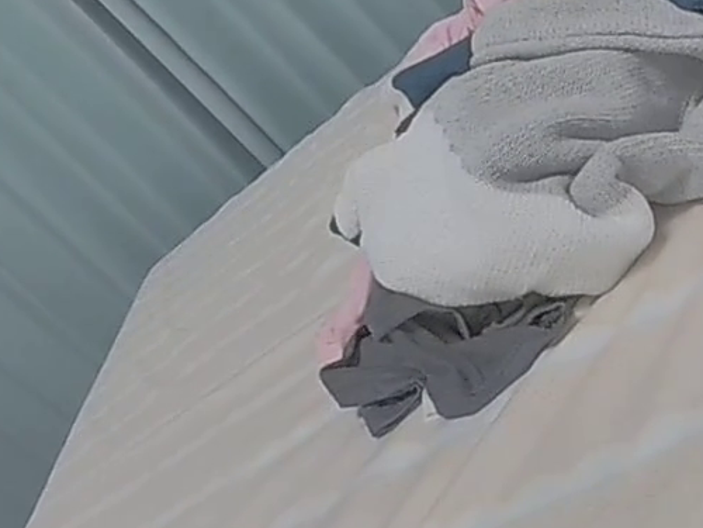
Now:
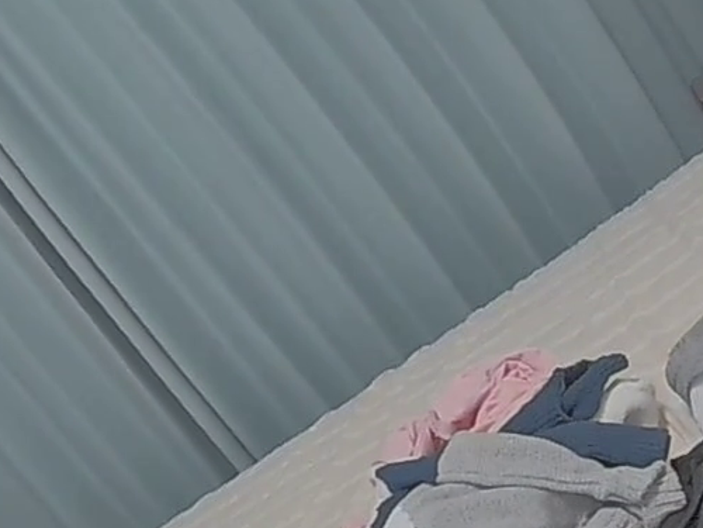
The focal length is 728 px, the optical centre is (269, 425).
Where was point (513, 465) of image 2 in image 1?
[582, 22]
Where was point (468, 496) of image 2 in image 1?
[516, 70]
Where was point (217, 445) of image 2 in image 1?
[243, 144]
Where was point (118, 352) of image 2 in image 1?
[123, 50]
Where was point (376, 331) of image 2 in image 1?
out of view
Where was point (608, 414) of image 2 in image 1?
out of view
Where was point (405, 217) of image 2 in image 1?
out of view
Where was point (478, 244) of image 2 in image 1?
out of view
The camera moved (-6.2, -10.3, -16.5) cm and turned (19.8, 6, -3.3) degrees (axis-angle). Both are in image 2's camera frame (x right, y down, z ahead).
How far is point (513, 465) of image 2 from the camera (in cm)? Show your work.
Match in image 1: (582, 22)
Lens distortion: too large to triangulate
Depth by eye ≈ 55.7 cm
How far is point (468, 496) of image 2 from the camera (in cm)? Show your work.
Match in image 1: (516, 70)
Lens distortion: too large to triangulate
Depth by eye ≈ 56.0 cm
